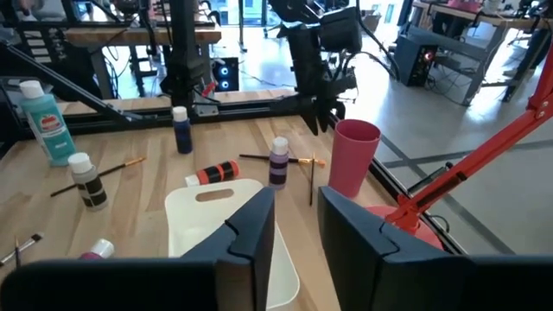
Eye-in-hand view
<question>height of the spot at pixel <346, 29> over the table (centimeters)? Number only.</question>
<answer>26.2</answer>
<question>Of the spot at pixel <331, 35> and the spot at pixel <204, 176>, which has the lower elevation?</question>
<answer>spot at pixel <204, 176></answer>
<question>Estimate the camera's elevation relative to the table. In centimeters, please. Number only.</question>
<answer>36.3</answer>
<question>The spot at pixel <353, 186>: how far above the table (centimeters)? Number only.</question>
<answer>2.2</answer>
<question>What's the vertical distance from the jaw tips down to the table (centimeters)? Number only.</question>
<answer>28.5</answer>
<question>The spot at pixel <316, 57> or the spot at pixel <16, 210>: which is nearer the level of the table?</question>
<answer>spot at pixel <16, 210></answer>
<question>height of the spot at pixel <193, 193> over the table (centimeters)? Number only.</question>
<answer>7.3</answer>
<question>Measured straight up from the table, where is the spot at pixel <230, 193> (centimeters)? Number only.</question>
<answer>5.3</answer>
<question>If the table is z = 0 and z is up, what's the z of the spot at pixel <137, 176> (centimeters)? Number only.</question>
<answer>0.0</answer>
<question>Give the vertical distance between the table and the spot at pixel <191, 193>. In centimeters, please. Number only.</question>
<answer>7.4</answer>
